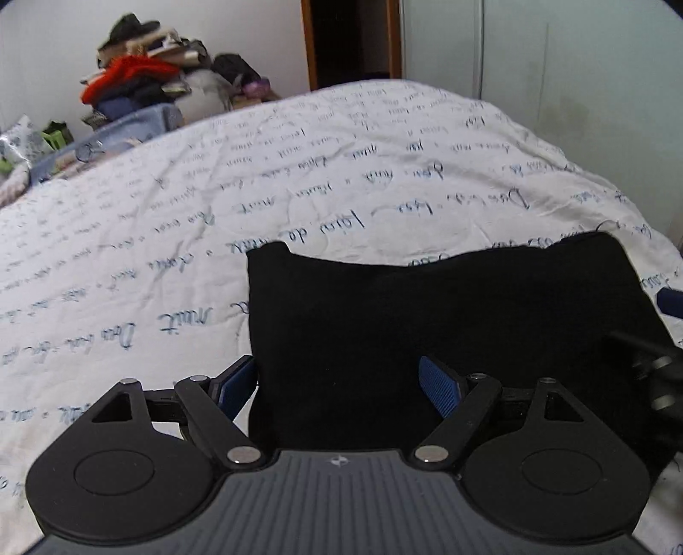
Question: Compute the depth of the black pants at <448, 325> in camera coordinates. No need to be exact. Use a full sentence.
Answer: In camera coordinates, the black pants at <448, 325> has a depth of 166 mm.

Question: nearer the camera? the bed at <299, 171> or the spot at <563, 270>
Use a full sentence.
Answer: Comparing the bed at <299, 171> with the spot at <563, 270>, the nearer to the camera is the spot at <563, 270>.

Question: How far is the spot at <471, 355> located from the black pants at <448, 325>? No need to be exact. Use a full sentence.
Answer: The spot at <471, 355> and the black pants at <448, 325> sit about 22 mm from each other.

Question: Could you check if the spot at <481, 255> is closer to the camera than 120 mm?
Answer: no

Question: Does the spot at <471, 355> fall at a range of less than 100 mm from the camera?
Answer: no

